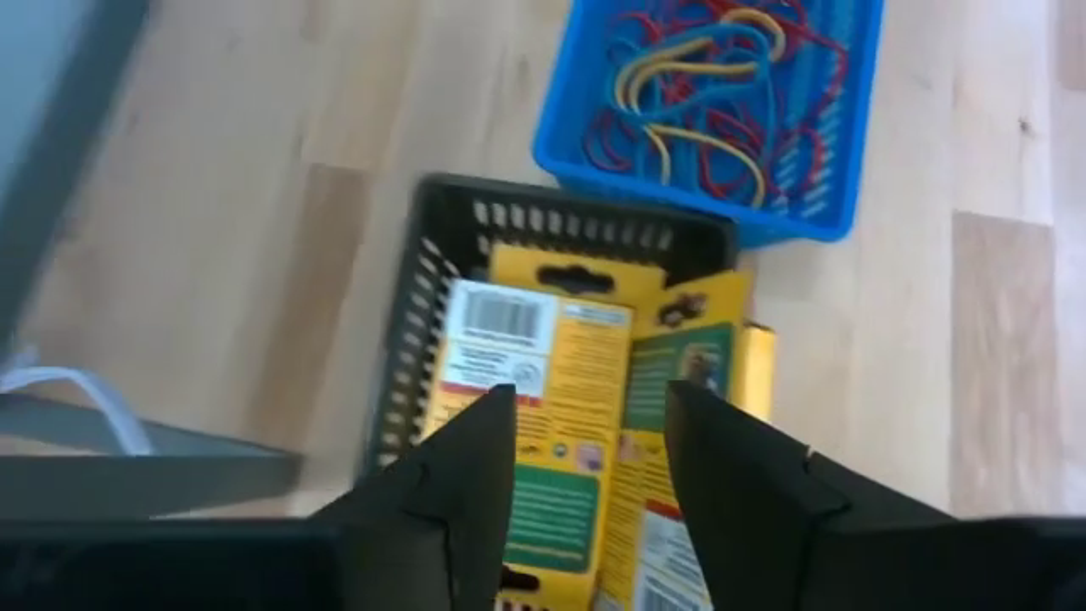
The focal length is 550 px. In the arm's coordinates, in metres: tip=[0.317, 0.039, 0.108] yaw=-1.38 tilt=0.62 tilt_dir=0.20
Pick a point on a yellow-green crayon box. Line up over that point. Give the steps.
Yellow-green crayon box: pixel (545, 341)
Where the gripper would land: (578, 433)
Error right in the picture: about -0.012 m
Error up in the picture: about 0.035 m
Picture right, in the arm's axes = (cos(yaw), sin(yaw)) = (cos(-1.38), sin(-1.38)) = (0.190, -0.982)
Picture up, in the arm's axes = (-sin(yaw), cos(yaw)) = (0.982, 0.190)
Move = error right * picture right + error up * picture up = -0.012 * (0.190, -0.982) + 0.035 * (0.982, 0.190) = (0.032, 0.018) m
Target = tip + move = (0.317, 0.039) + (0.032, 0.018) = (0.349, 0.057) m
Length of the move = sqrt(0.032^2 + 0.018^2) = 0.037 m
Lined up already (within 0.02 m)? 0.037 >= 0.02, so no
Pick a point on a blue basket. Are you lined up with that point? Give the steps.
Blue basket: pixel (811, 218)
Where the gripper would land: (578, 433)
Error right in the picture: about 0.087 m
Error up in the picture: about 0.076 m
Picture right, in the arm's axes = (cos(yaw), sin(yaw)) = (cos(-1.38), sin(-1.38)) = (0.190, -0.982)
Picture up, in the arm's axes = (-sin(yaw), cos(yaw)) = (0.982, 0.190)
Move = error right * picture right + error up * picture up = 0.087 * (0.190, -0.982) + 0.076 * (0.982, 0.190) = (0.091, -0.071) m
Target = tip + move = (0.317, 0.039) + (0.091, -0.071) = (0.408, -0.032) m
Length of the move = sqrt(0.091^2 + (-0.071)^2) = 0.115 m
Lined up (within 0.02 m)? 0.115 >= 0.02, so no
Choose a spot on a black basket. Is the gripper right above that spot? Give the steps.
Black basket: pixel (472, 213)
Where the gripper would land: (578, 433)
Error right in the picture: about -0.038 m
Error up in the picture: about 0.080 m
Picture right, in the arm's axes = (cos(yaw), sin(yaw)) = (cos(-1.38), sin(-1.38)) = (0.190, -0.982)
Picture up, in the arm's axes = (-sin(yaw), cos(yaw)) = (0.982, 0.190)
Move = error right * picture right + error up * picture up = -0.038 * (0.190, -0.982) + 0.080 * (0.982, 0.190) = (0.071, 0.053) m
Target = tip + move = (0.317, 0.039) + (0.071, 0.053) = (0.388, 0.092) m
Length of the move = sqrt(0.071^2 + 0.053^2) = 0.089 m
Lined up (within 0.02 m)? 0.089 >= 0.02, so no
